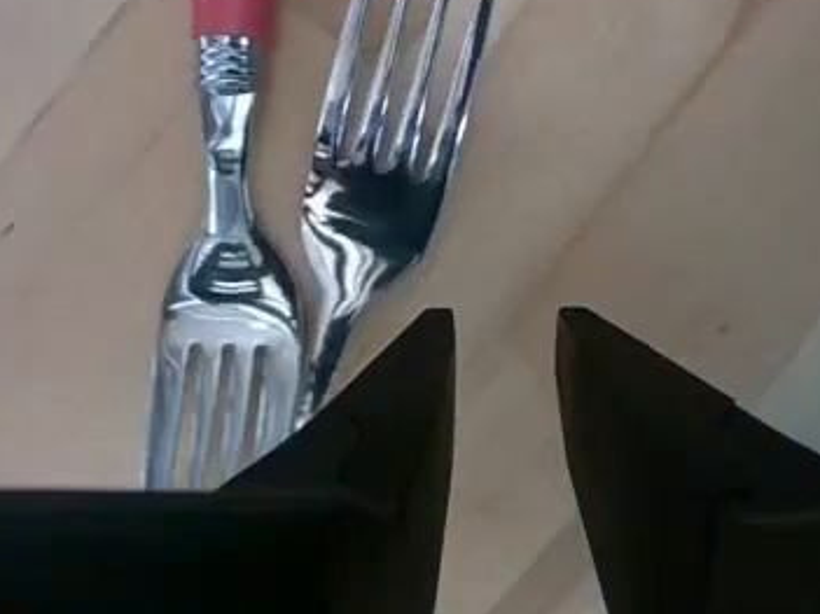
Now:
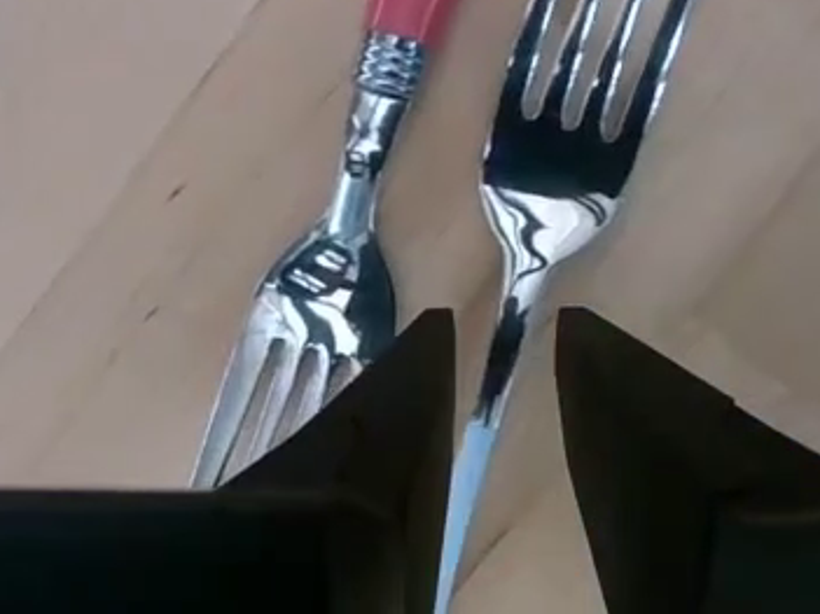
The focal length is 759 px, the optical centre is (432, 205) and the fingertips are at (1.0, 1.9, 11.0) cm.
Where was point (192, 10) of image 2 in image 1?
[23, 49]
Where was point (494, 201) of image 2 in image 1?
[313, 239]
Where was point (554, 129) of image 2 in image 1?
[366, 173]
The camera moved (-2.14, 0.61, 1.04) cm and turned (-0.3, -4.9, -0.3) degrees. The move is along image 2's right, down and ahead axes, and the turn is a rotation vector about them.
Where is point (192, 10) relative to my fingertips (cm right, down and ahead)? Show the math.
Match in image 1: (23, 49)
Lens distortion: small
With the camera's turn undone = (23, 49) rotated by (0.3, 4.9, 0.3) degrees = (104, 49)
Parallax in x = 104 - 192 = -88 px
Pixels from centre = 104 - 432 = -328 px
Depth = (focal length * move right - pixels from centre * move ahead) / parallax = (759 * (-2.14) - (-328) * 1.04) / (-88) = (-1624.26 - (-341.12)) / (-88) = -1283.14 / (-88) = 14.6 cm
Right of the camera = (x - centre x) * depth / focal length = (192 - 432) * 14.6 / 759 = -4.6 cm
Down from the camera = (y - centre y) * depth / focal length = (10 - 205) * 14.6 / 759 = -3.8 cm
Offset = (right, down, depth) - fingertips = (-4.6, -3.8, 14.6) - (1.0, 1.9, 11.0) = (-5.6, -5.7, 3.6) cm
Between the fingers? no
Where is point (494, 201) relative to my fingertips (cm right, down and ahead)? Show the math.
Match in image 1: (313, 239)
Lens distortion: small
With the camera's turn undone = (313, 239) rotated by (0.3, 4.9, 0.3) degrees = (379, 234)
Parallax in x = 379 - 494 = -115 px
Pixels from centre = 379 - 432 = -53 px
Depth = (focal length * move right - pixels from centre * move ahead) / parallax = (759 * (-2.14) - (-53) * 1.04) / (-115) = (-1624.26 - (-55.12)) / (-115) = -1569.14 / (-115) = 13.6 cm
Right of the camera = (x - centre x) * depth / focal length = (494 - 432) * 13.6 / 759 = 1.1 cm
Down from the camera = (y - centre y) * depth / focal length = (201 - 205) * 13.6 / 759 = -0.1 cm
Offset = (right, down, depth) - fingertips = (1.1, -0.1, 13.6) - (1.0, 1.9, 11.0) = (0.1, -2.0, 2.6) cm
Between the fingers? no
